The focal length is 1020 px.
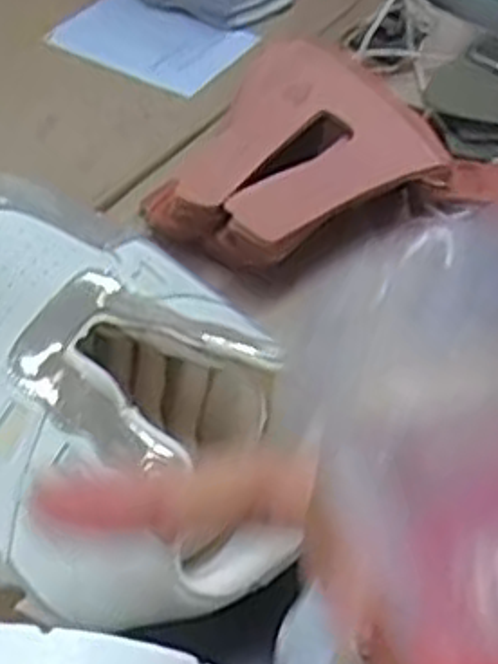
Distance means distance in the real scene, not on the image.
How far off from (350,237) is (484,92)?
0.17 meters

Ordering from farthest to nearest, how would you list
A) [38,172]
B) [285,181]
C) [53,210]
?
[38,172]
[285,181]
[53,210]

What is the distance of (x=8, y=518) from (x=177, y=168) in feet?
1.05

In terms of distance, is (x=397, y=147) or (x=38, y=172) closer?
(x=397, y=147)

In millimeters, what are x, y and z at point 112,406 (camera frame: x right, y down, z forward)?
(-55, 30, 418)

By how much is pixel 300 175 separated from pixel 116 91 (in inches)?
8.47

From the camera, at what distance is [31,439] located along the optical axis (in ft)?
1.42

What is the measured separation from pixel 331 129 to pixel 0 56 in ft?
0.99

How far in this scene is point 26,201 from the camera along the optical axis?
45.8 centimetres

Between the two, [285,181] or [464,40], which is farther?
[464,40]

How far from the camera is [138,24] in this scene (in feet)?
2.78

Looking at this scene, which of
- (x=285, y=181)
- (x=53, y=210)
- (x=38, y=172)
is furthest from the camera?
(x=38, y=172)

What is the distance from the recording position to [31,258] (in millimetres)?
448

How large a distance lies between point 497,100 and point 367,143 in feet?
0.51

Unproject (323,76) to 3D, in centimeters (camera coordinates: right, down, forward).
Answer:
(5.0, -17.0, 67.4)

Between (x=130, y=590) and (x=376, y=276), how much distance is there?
320 millimetres

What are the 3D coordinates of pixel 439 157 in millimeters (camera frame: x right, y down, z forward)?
(124, -114, 660)

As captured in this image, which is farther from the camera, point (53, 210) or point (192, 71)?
point (192, 71)

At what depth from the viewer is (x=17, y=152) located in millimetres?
736

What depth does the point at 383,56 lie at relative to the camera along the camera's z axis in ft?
2.65

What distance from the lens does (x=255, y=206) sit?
61.9 centimetres

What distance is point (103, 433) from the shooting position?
417 mm

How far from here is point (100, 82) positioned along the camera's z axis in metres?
0.79
